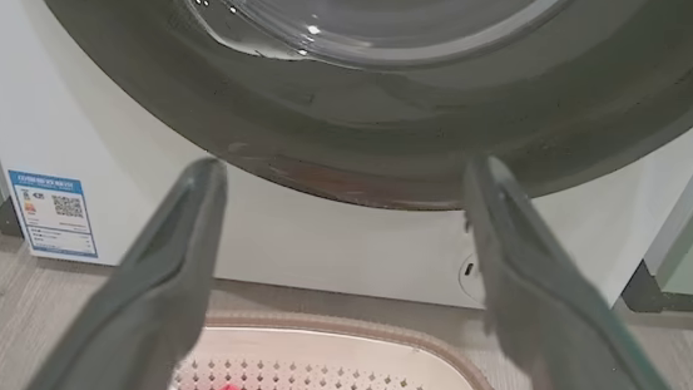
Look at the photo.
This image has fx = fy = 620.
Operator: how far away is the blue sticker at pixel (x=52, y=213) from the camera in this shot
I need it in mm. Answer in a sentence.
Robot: The blue sticker at pixel (x=52, y=213) lies at roughly 606 millimeters from the camera.
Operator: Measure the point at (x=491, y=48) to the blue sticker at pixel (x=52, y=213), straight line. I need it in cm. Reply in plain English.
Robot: Straight-line distance, the point at (x=491, y=48) to the blue sticker at pixel (x=52, y=213): 44.2 centimeters.
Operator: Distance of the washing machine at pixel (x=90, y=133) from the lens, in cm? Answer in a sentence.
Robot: The estimated depth of the washing machine at pixel (x=90, y=133) from the camera is 52.6 centimeters.
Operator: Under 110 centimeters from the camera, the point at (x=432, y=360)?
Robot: Yep.
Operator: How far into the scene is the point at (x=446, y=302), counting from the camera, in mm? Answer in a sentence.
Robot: From the viewpoint of this photo, the point at (x=446, y=302) is 658 millimeters away.
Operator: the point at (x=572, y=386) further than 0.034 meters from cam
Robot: Yep.
